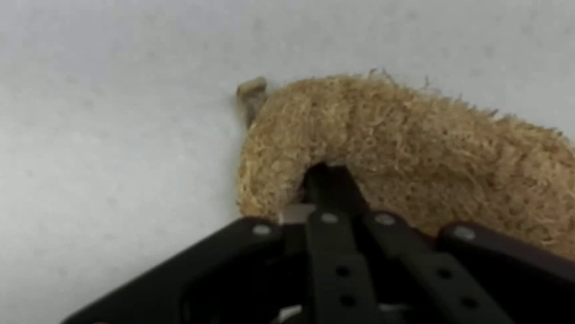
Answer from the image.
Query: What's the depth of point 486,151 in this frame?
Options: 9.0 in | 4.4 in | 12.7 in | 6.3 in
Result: 6.3 in
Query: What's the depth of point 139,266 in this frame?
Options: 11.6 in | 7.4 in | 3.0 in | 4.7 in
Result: 7.4 in
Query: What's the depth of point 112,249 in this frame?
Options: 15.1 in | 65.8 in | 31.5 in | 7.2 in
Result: 7.2 in
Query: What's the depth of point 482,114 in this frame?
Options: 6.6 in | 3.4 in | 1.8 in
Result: 6.6 in
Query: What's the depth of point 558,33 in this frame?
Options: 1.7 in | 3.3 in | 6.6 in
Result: 6.6 in
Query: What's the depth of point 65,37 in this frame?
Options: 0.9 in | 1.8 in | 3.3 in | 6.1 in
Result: 6.1 in
